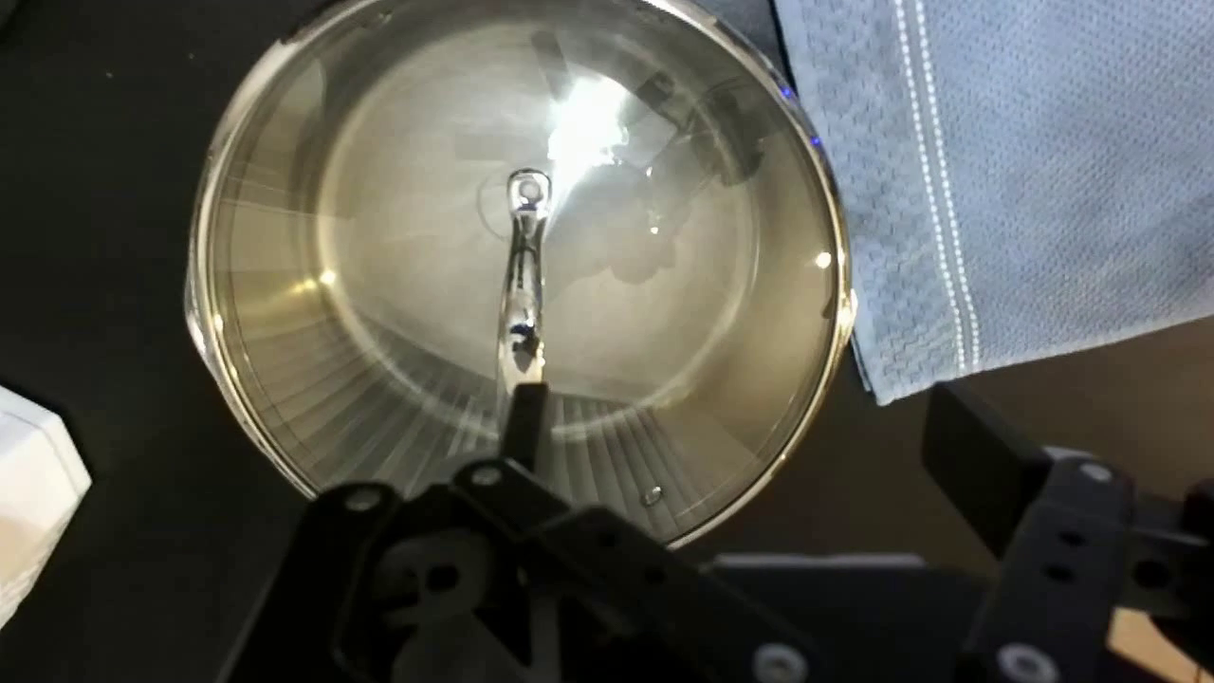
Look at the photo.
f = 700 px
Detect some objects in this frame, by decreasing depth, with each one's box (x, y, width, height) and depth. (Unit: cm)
blue cloth towel: [777, 0, 437, 404]; 37.3 cm
stainless steel pot: [186, 0, 668, 545]; 36.9 cm

